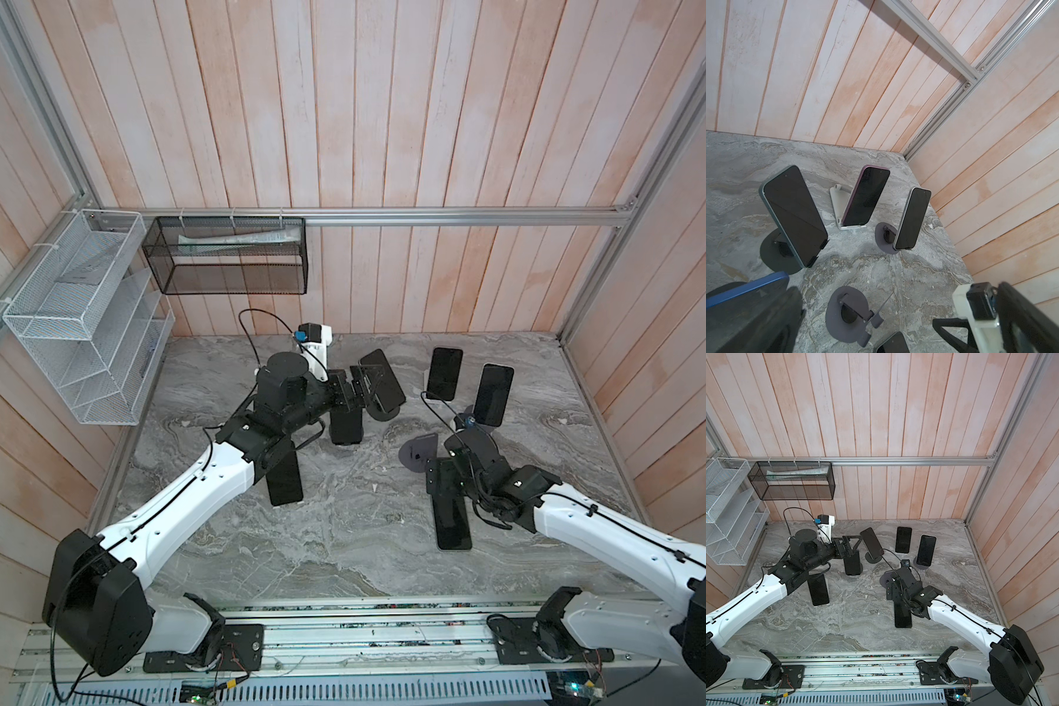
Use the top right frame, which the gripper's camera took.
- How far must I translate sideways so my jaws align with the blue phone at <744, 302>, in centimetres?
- About 13.6 centimetres left.
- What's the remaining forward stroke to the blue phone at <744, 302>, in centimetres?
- Around 5.4 centimetres to go.
